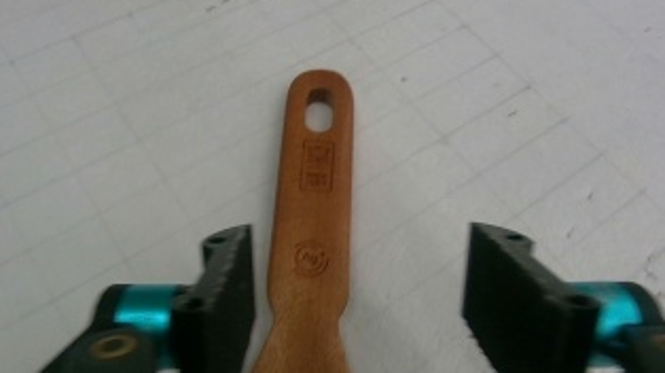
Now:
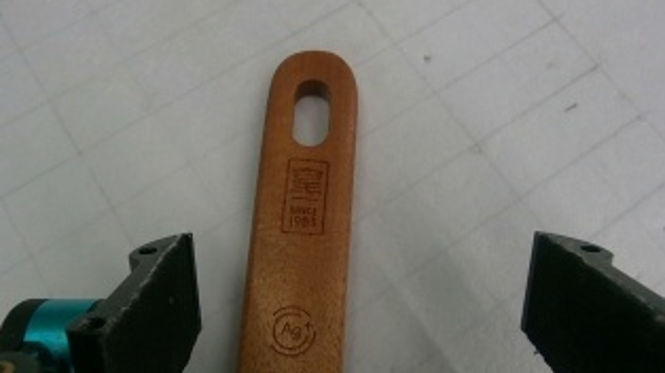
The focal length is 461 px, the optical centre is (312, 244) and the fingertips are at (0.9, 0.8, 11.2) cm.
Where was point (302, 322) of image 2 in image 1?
[317, 252]
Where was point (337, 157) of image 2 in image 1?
[341, 139]
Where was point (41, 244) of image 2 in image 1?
[107, 206]
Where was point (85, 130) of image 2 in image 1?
[144, 123]
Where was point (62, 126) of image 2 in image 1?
[125, 120]
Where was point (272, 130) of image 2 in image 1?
[290, 121]
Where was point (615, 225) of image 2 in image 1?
[551, 194]
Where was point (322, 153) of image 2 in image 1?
[329, 137]
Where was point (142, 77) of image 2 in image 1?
[188, 88]
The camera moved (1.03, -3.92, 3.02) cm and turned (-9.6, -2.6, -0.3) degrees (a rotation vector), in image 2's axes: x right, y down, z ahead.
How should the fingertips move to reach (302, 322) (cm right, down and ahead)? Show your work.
In image 1: (317, 252)
Lens distortion: small
Corrected for the turn = (317, 252) rotated by (9.6, 2.6, 0.3) degrees = (338, 174)
Disparity in y = 174 - 322 = -148 px
Pixels from centre = 174 - 244 = -70 px
Depth = (focal length · move down - pixels from centre · move ahead) / disparity = (461 · (-3.92) - (-70) · 3.02) / (-148) = (-1807.12 - (-211.4)) / (-148) = -1595.72 / (-148) = 10.8 cm
Right of the camera = (x - centre x) · depth / focal length = (302 - 312) · 10.8 / 461 = -0.2 cm
Down from the camera = (y - centre y) · depth / focal length = (322 - 244) · 10.8 / 461 = 1.8 cm
Offset = (right, down, depth) - fingertips = (-0.2, 1.8, 10.8) - (0.9, 0.8, 11.2) = (-1.1, 1.0, -0.4) cm
Is that point where the fingertips would close? yes
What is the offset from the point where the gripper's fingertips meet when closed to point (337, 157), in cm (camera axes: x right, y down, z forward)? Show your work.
In image 1: (341, 139)
Lens distortion: small
Corrected for the turn = (341, 139) rotated by (9.6, 2.6, 0.3) degrees = (365, 53)
Disparity in y = 53 - 157 = -104 px
Pixels from centre = 53 - 244 = -191 px
Depth = (focal length · move down - pixels from centre · move ahead) / disparity = (461 · (-3.92) - (-191) · 3.02) / (-104) = (-1807.12 - (-576.82)) / (-104) = -1230.3 / (-104) = 11.8 cm
Right of the camera = (x - centre x) · depth / focal length = (337 - 312) · 11.8 / 461 = 0.6 cm
Down from the camera = (y - centre y) · depth / focal length = (157 - 244) · 11.8 / 461 = -2.2 cm
Offset = (right, down, depth) - fingertips = (0.6, -2.2, 11.8) - (0.9, 0.8, 11.2) = (-0.3, -3.0, 0.6) cm
Is that point where the fingertips would close? no
